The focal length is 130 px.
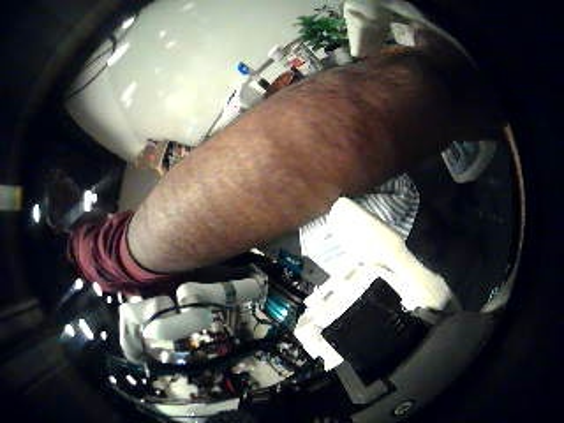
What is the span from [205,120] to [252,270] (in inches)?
57.95

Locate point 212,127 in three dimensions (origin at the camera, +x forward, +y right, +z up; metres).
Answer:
(1.221, -0.752, 0.891)

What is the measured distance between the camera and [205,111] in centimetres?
96.9

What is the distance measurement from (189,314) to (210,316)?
0.208 ft

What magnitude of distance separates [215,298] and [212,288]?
0.132 ft

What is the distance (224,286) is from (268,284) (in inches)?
6.71

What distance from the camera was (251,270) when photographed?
57.1 centimetres

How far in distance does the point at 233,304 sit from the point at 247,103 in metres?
0.870

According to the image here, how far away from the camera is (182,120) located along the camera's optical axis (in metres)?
1.075

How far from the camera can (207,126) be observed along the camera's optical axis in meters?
1.197

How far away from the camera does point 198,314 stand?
0.257 metres

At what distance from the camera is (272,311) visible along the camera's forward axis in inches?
17.49

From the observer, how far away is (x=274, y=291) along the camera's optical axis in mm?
460

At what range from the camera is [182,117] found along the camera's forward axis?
101.6cm

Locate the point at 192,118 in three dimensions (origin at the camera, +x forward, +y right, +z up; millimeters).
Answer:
(1061, -923, 945)

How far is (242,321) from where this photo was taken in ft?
5.549

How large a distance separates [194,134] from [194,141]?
216 millimetres

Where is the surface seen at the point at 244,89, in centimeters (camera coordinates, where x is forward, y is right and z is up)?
(53.9, -19.5, 63.9)
